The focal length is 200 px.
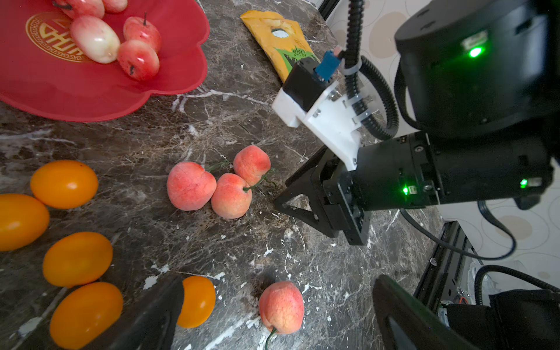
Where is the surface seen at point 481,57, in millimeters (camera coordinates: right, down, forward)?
(92, -50, 88)

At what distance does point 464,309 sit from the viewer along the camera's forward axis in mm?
317

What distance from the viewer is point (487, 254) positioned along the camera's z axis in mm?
522

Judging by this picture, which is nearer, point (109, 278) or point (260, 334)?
point (109, 278)

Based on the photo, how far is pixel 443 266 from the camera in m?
0.41

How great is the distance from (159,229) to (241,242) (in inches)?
3.12

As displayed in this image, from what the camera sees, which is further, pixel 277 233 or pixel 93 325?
pixel 277 233

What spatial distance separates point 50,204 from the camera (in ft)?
0.44

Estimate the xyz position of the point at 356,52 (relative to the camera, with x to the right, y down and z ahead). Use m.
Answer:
(0.048, -0.070, 0.120)

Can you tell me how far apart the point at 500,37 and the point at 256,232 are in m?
0.22

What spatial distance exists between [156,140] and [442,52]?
235 millimetres

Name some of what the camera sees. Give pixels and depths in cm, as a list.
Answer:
- yellow-green snack bag (280,39): 37.1 cm
- red fruit bowl (91,91): 18.9 cm

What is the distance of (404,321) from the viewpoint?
74 millimetres

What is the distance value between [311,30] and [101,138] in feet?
1.77

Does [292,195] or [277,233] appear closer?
[292,195]

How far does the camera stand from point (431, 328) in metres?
0.06

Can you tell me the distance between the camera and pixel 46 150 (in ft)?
0.52

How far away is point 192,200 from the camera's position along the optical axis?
0.17 meters
